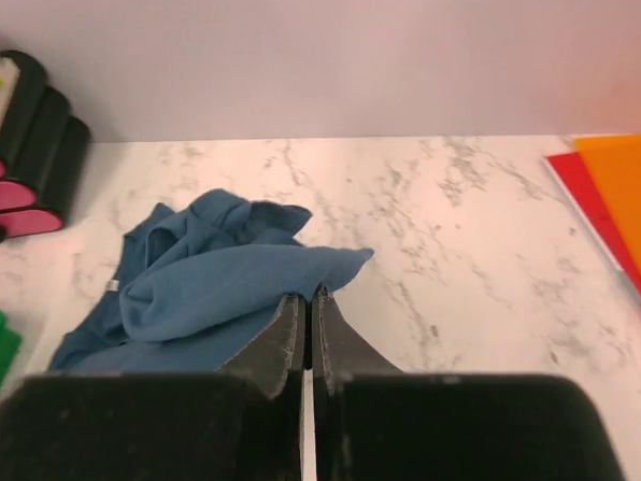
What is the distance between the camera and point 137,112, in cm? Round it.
67 centimetres
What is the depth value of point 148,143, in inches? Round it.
28 inches
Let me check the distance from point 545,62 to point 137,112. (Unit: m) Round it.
0.60 metres
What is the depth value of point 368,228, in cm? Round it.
58 centimetres
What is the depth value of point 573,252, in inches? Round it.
21 inches
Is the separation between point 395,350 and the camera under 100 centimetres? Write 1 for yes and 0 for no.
1
